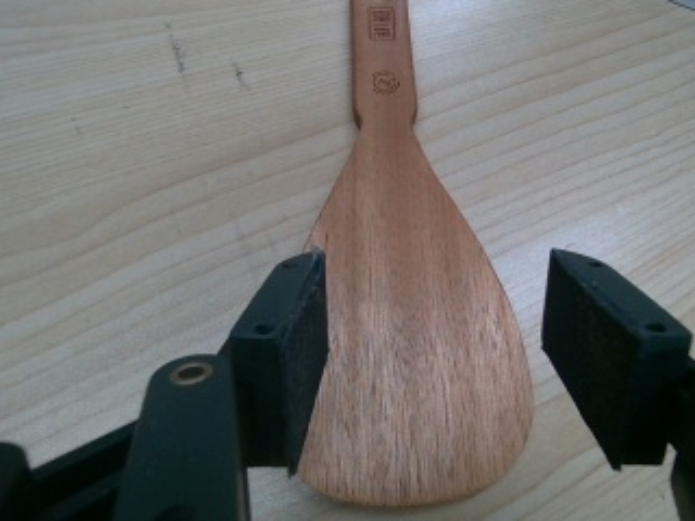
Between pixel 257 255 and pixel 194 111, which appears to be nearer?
pixel 257 255

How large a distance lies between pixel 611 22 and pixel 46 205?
9.85 inches

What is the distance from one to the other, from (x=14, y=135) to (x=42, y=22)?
0.196ft

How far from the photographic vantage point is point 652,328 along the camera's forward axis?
6.8 cm

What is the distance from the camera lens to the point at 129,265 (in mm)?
163

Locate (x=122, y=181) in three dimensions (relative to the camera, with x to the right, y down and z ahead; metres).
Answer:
(-0.080, -0.028, 0.176)

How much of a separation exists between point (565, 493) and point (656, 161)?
133 millimetres

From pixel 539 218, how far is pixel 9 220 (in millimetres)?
185

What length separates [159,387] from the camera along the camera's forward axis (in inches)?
2.65

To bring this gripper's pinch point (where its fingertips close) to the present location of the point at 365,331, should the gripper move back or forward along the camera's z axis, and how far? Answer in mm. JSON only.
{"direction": "forward", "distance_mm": 30}

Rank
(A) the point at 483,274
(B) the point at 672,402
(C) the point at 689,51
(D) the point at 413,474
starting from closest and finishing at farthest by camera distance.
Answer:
(B) the point at 672,402 → (D) the point at 413,474 → (A) the point at 483,274 → (C) the point at 689,51

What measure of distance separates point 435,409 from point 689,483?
0.075 meters

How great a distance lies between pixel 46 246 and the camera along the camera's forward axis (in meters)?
0.166

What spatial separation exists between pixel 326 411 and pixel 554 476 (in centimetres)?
6.9

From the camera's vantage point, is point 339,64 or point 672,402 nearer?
point 672,402

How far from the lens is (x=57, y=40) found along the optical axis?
0.674 feet

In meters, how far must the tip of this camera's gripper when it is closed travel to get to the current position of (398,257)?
0.041

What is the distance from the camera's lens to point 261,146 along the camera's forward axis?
18.2 cm

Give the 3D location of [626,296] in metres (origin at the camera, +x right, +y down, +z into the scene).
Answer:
(0.047, 0.006, 0.076)

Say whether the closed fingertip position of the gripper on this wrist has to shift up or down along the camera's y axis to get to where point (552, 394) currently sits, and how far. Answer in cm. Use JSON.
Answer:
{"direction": "down", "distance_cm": 3.4}

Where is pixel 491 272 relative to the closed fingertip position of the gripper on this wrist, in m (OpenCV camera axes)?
(0.027, -0.004, 0.038)

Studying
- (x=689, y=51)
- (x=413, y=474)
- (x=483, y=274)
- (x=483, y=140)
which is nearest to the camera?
(x=413, y=474)

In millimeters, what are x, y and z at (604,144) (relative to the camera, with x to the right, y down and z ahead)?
(104, -47, 181)

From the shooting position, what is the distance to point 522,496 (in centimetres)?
12.9

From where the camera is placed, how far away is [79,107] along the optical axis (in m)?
0.191

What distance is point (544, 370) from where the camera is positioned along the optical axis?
14.4 centimetres

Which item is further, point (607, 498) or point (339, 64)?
point (339, 64)
